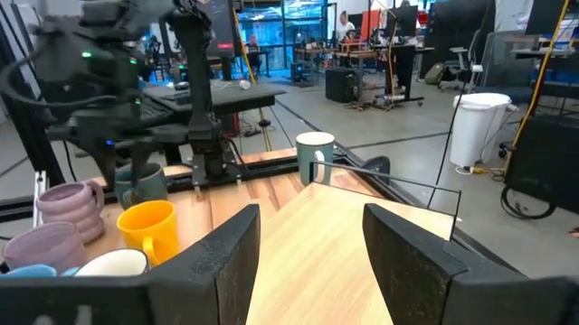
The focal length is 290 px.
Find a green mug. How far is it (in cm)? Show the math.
Position in the image: (314, 143)
Edges: (298, 159), (332, 156)
Apparent span = √((332 - 298)² + (159 - 156)²) = 34 px
True span ≈ 8.4 cm
Depth = focal length × true span / apparent span = 290 × 8.4 / 34 = 71.6 cm
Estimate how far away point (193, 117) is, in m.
0.703
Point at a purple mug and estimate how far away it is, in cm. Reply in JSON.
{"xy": [67, 203], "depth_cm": 52.6}
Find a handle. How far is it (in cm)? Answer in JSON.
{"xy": [147, 243], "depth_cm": 43.5}
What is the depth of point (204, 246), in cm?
7.1
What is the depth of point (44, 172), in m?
0.645
